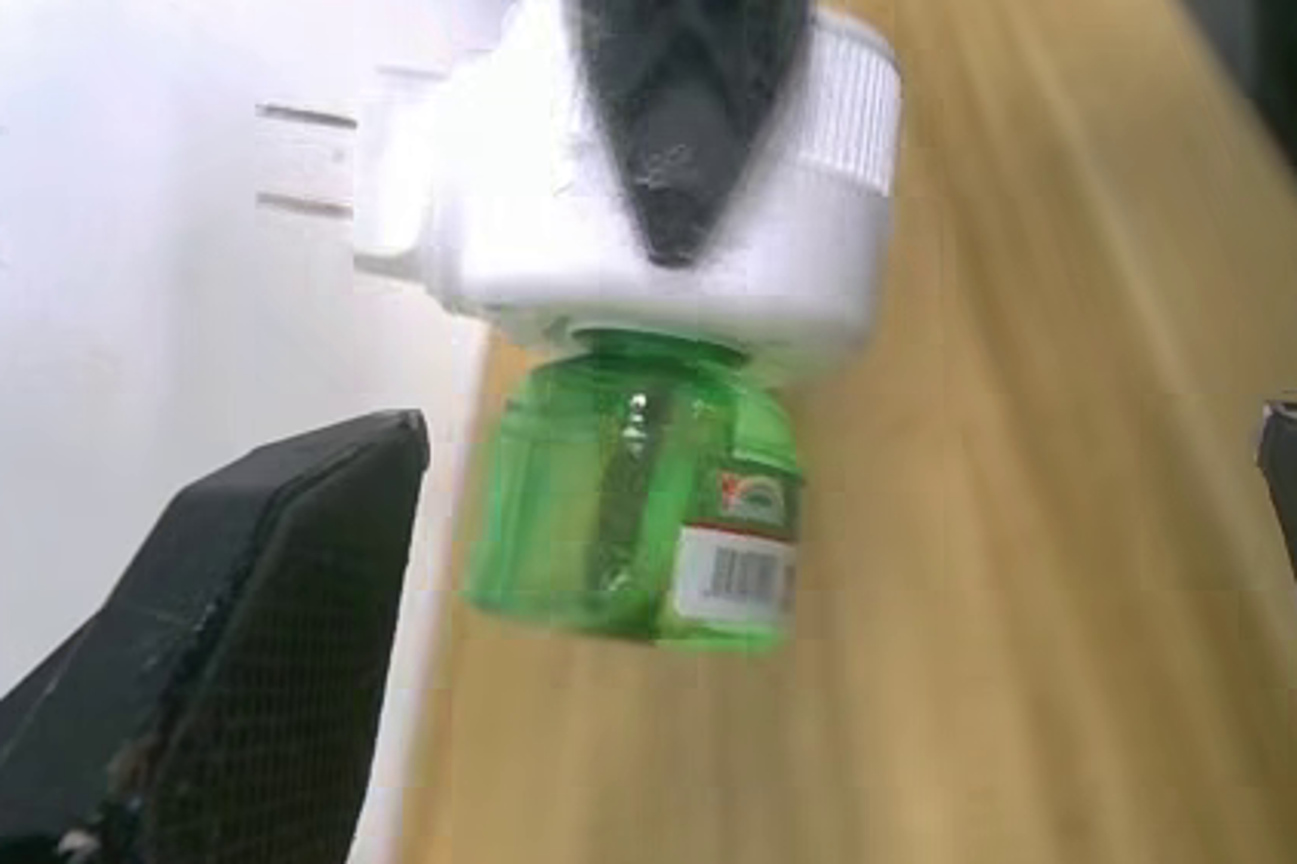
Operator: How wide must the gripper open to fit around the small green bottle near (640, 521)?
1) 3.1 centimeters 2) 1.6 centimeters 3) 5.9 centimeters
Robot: 1
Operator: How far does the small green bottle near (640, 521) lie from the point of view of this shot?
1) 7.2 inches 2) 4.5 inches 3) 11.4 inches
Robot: 2
